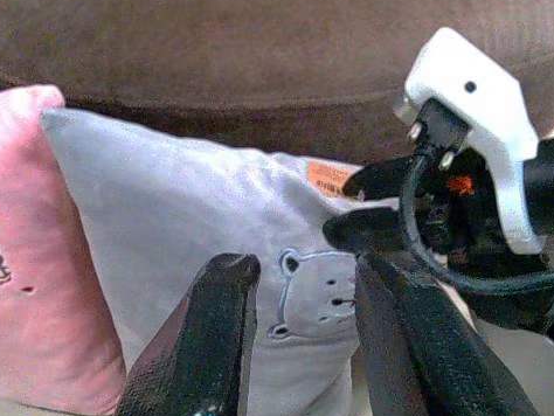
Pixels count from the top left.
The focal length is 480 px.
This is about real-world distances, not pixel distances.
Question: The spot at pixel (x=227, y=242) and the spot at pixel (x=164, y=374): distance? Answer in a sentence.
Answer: The segment joining the spot at pixel (x=227, y=242) and the spot at pixel (x=164, y=374) has a length of 23.8 centimetres.

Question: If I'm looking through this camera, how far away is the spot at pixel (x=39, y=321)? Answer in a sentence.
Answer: Along the camera's viewing axis, the spot at pixel (x=39, y=321) is 42.2 centimetres out.

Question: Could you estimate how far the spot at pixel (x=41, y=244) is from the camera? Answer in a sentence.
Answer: In camera coordinates, the spot at pixel (x=41, y=244) has a depth of 38.1 centimetres.

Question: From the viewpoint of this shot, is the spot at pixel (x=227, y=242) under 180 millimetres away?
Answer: no

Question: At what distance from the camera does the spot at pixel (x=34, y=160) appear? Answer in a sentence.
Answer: From where the picture was taken, the spot at pixel (x=34, y=160) is about 34.4 centimetres away.

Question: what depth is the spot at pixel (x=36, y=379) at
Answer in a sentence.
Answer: Along the camera's viewing axis, the spot at pixel (x=36, y=379) is 46.8 centimetres out.

